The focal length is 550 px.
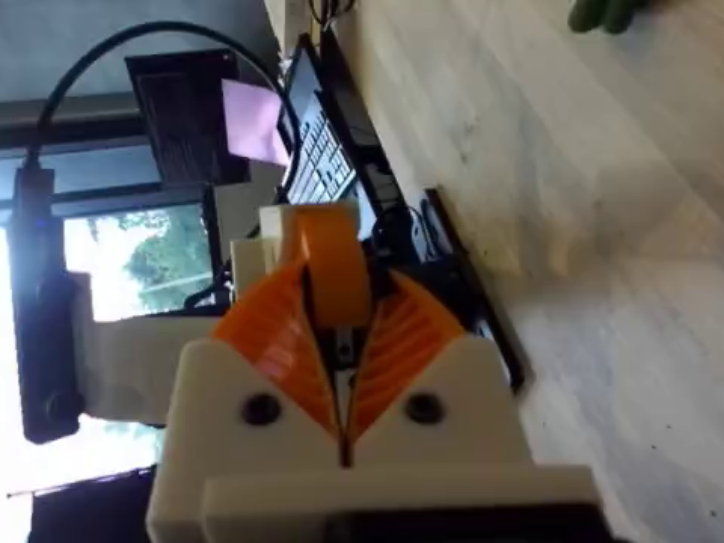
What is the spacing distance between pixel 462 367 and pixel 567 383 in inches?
9.12

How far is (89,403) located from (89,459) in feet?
9.97

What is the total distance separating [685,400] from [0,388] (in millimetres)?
3389

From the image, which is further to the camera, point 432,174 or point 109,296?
point 109,296

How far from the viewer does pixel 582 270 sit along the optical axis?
1.064 feet

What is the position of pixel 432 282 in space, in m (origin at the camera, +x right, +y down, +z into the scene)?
(0.058, 0.009, 0.467)

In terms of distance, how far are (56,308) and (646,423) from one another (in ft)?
1.06

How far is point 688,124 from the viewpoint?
0.24m

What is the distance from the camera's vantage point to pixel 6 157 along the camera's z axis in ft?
8.99

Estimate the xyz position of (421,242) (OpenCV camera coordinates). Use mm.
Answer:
(57, -29, 538)

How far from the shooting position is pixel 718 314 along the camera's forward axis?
0.24 metres

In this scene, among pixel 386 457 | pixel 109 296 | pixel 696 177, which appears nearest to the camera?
pixel 386 457

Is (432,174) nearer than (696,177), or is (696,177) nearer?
(696,177)

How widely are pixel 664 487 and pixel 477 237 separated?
0.22 metres

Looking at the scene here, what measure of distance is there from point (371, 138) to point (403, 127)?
124mm

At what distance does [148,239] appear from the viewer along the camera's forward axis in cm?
328.3

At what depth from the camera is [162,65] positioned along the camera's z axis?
1665 mm

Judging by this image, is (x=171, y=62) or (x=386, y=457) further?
(x=171, y=62)

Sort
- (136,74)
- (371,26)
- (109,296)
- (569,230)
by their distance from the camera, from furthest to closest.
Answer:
1. (109,296)
2. (136,74)
3. (371,26)
4. (569,230)

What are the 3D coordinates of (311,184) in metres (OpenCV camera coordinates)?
(-0.077, -0.131, 0.826)

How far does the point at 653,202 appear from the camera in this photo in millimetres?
268

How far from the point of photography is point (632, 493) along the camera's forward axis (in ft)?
1.00

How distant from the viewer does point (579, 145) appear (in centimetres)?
31.5
